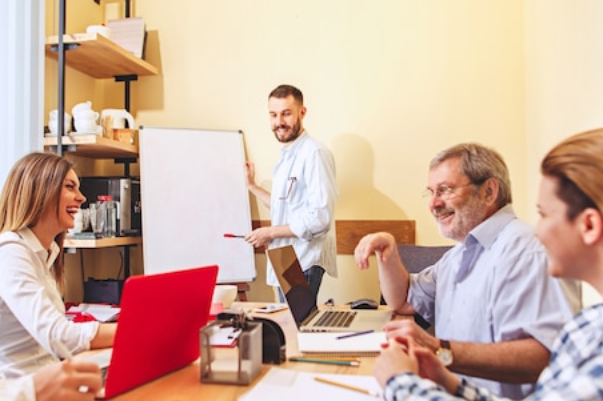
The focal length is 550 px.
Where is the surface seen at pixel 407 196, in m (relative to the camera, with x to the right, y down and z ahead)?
(0.63, -0.02, 3.36)

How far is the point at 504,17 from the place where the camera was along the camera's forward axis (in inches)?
130

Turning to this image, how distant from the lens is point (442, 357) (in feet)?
4.11

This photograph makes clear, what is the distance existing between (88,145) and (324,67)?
1.51m

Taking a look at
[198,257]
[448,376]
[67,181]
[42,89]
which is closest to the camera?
[448,376]

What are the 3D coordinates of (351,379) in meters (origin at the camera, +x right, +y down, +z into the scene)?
(0.10, 0.38, 1.17)

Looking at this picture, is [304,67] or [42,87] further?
[304,67]

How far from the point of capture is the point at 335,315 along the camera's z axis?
6.16 feet

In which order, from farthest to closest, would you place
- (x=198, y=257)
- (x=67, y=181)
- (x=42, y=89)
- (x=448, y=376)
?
1. (x=198, y=257)
2. (x=42, y=89)
3. (x=67, y=181)
4. (x=448, y=376)

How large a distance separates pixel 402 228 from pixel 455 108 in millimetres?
778

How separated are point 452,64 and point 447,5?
1.16ft

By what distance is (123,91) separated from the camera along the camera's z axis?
3738 millimetres

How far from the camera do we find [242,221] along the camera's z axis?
3.38 meters

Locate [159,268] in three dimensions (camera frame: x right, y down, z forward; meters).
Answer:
(-0.83, 0.40, 3.19)

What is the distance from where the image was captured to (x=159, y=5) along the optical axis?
372cm

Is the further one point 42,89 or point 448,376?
point 42,89

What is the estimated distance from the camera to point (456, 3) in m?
3.36

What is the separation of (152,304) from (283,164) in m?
2.08

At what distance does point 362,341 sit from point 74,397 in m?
0.78

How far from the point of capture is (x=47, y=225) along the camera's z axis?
161 centimetres

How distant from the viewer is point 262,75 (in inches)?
140

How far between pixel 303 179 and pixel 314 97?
71 cm

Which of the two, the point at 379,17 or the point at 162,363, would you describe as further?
the point at 379,17
